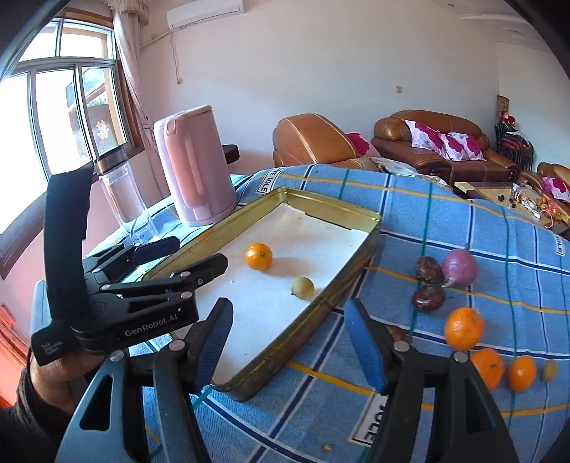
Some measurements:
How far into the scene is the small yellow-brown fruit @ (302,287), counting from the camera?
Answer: 9.5 inches
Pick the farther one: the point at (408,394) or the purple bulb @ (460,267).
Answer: The purple bulb @ (460,267)
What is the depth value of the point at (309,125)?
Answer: 47.3 inches
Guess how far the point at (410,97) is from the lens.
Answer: 77.9 inches
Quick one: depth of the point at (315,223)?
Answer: 14.2 inches
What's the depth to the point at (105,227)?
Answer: 55.6 inches
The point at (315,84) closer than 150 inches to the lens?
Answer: Yep
